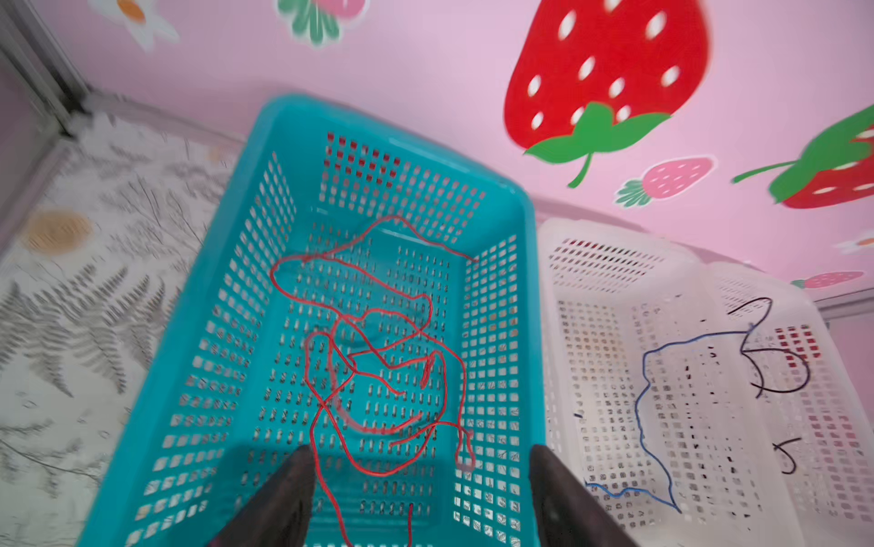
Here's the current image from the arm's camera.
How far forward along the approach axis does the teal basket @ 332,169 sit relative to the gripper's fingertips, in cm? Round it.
26 centimetres
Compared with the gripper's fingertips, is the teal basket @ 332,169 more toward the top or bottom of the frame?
top
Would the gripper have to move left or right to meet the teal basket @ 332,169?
left
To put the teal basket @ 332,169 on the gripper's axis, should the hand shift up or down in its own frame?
up
